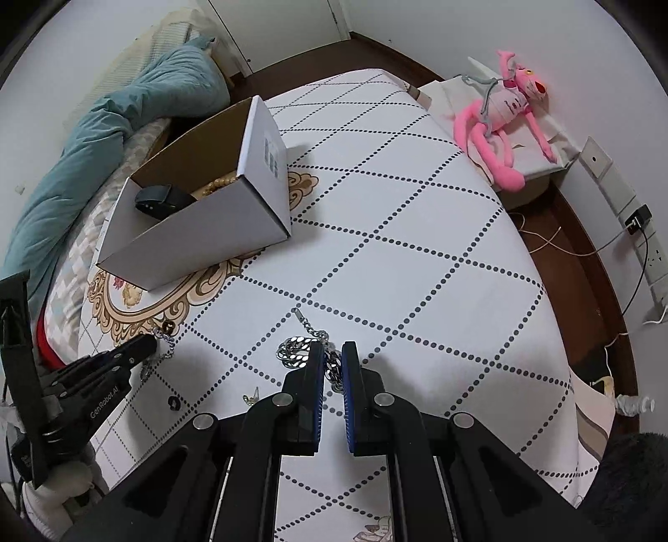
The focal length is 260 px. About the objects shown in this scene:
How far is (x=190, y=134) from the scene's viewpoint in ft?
0.62

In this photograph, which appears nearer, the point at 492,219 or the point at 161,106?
the point at 492,219

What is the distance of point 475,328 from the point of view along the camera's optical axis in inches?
5.21

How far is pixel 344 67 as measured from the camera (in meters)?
1.14

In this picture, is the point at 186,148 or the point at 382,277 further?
the point at 186,148

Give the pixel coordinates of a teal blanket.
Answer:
(105, 138)

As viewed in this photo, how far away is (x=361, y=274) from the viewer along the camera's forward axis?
0.17 m

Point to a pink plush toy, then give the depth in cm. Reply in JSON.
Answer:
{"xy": [501, 121], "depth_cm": 43.8}

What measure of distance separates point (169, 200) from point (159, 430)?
21.5 cm

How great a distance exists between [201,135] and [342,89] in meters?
0.19

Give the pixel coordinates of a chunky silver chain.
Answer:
(297, 350)

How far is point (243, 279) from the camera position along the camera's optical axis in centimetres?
19.0

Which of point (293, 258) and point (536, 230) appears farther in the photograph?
point (536, 230)

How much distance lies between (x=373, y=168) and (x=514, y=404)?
0.654ft

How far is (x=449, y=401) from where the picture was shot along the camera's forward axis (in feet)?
0.40

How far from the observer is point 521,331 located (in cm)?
12.2

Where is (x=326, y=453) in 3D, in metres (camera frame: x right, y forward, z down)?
(-0.004, 0.130, 0.102)

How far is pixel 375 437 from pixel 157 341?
221mm

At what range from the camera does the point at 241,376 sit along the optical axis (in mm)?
162

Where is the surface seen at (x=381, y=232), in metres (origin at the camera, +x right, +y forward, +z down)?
(0.033, 0.172, -0.035)
